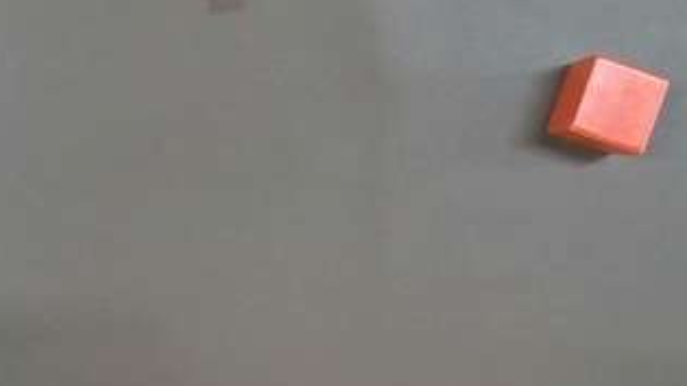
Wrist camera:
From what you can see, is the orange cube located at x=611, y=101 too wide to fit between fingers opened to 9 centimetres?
no

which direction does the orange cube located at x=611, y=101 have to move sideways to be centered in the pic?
left

